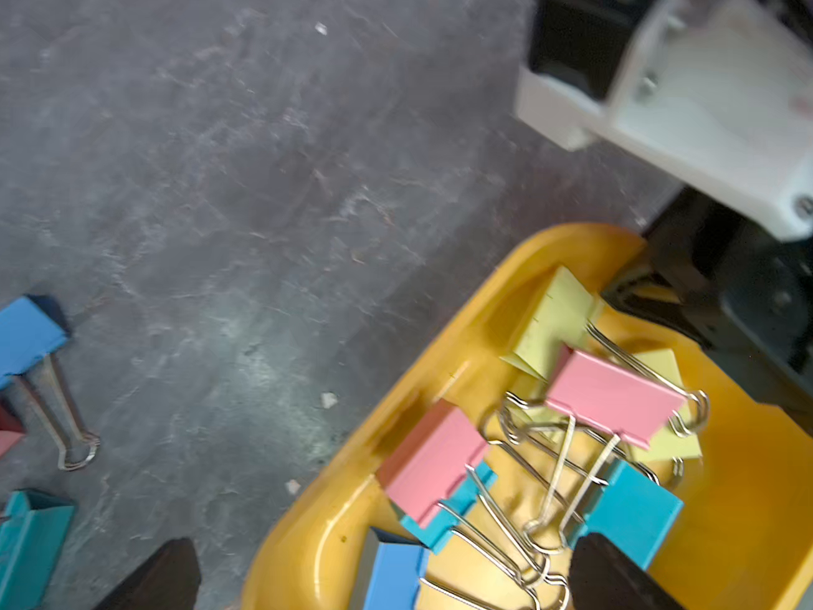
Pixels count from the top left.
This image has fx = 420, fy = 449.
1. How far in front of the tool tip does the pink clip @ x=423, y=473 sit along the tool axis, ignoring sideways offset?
It's 0.081m.
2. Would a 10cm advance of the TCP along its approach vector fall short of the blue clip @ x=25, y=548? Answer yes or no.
no
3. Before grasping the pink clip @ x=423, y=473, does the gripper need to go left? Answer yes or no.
no
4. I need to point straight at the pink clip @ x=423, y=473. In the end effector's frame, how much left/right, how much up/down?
It's 0.018m right and 0.060m down.
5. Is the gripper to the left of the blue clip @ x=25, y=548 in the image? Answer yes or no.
no
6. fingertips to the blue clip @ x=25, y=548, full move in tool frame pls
You'd move 0.183m left, 0.107m down and 0.079m forward.
